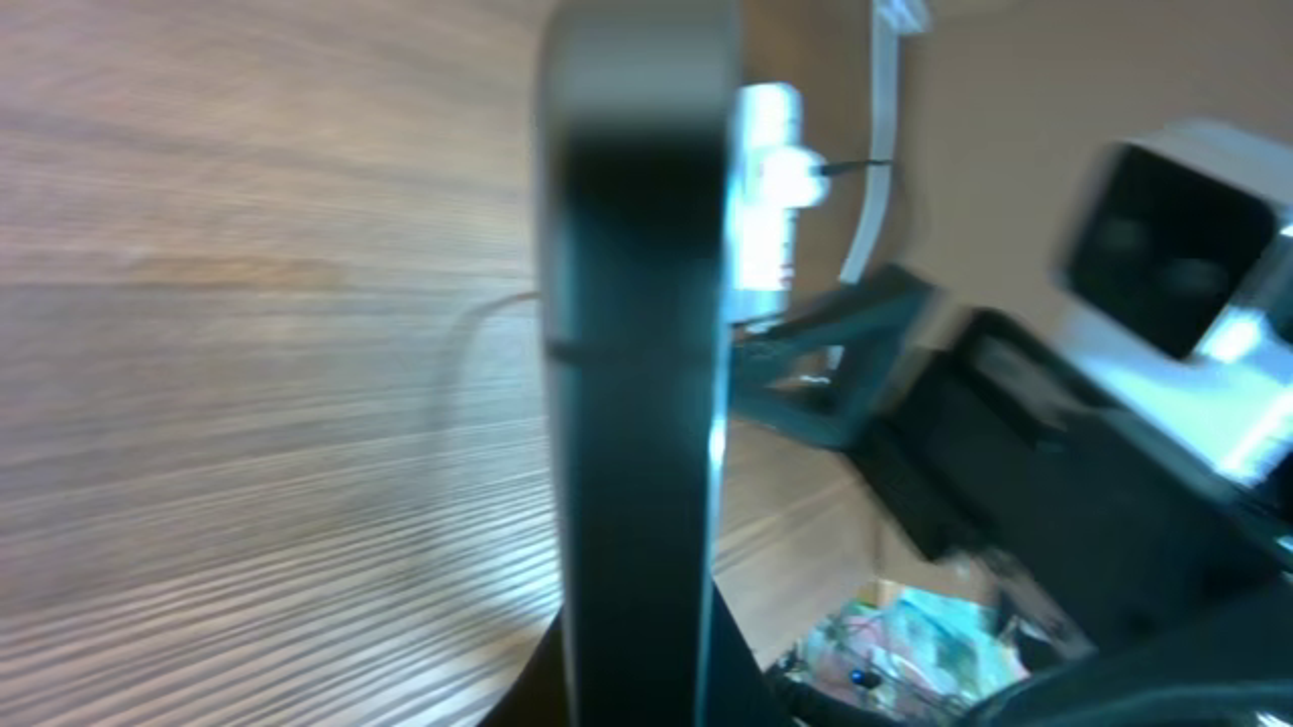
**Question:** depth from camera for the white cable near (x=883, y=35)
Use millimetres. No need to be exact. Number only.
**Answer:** 760

